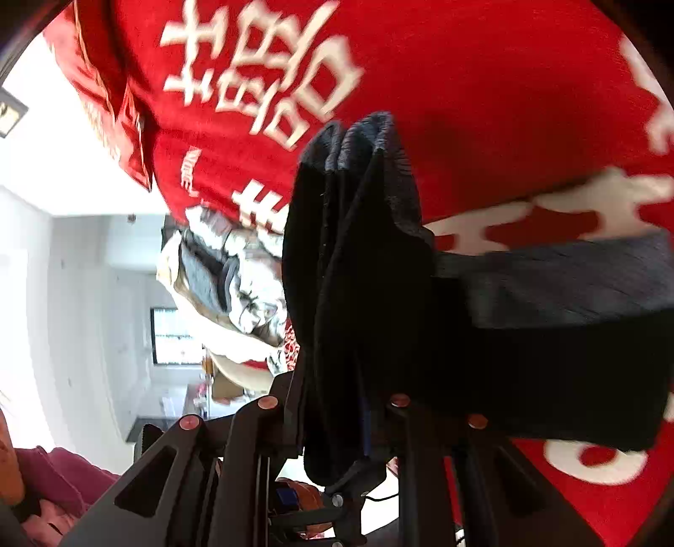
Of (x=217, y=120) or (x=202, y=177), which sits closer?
(x=217, y=120)

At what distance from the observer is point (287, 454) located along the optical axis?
6.7 cm

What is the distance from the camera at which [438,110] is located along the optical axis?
0.162 meters

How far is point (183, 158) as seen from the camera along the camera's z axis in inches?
16.33

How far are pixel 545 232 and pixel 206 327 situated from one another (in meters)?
0.900

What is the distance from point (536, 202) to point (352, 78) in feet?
0.671

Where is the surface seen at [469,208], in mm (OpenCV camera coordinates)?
(157, -86, 259)

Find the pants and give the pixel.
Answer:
[354, 261]

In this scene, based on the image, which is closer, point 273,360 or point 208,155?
point 208,155

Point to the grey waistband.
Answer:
(556, 286)

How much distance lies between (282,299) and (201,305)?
28.7 centimetres

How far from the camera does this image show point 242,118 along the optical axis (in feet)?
0.929

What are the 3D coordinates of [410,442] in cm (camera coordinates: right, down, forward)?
(2.3, 4.7, 6.4)

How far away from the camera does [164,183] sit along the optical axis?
50.6cm

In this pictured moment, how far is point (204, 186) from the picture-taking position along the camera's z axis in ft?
1.699

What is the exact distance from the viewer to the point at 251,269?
687 millimetres

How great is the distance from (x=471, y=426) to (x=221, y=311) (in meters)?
0.774

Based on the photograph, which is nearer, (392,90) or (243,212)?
(392,90)

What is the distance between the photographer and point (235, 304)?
0.713 meters
